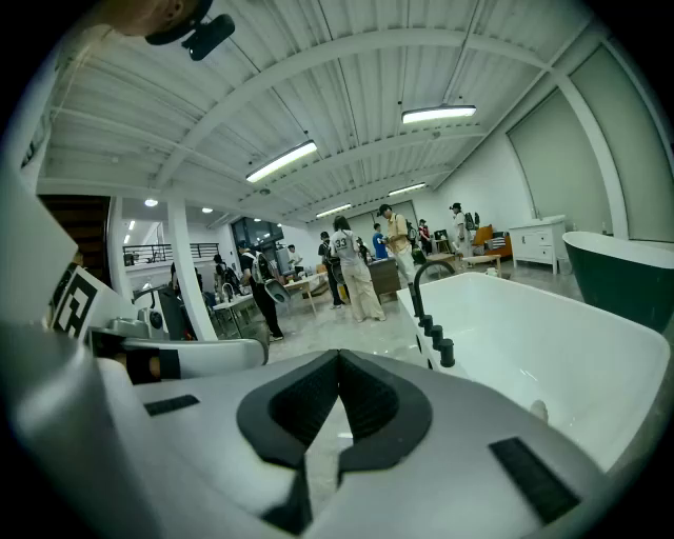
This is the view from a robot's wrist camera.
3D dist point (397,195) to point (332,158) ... 3.01 meters
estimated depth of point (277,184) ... 2.98 meters
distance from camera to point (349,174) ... 3.60 meters
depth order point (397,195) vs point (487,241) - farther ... point (397,195)
